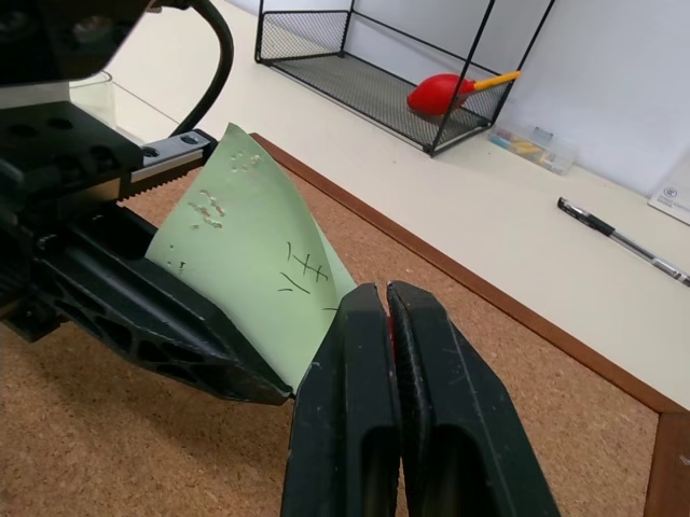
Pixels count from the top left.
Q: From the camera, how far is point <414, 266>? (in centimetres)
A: 30.0
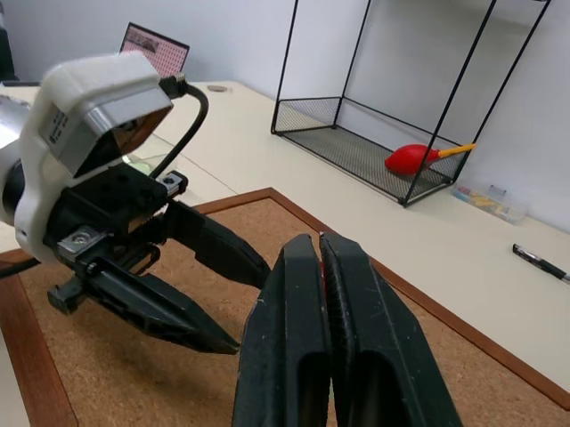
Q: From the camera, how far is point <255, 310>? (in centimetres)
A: 6.9
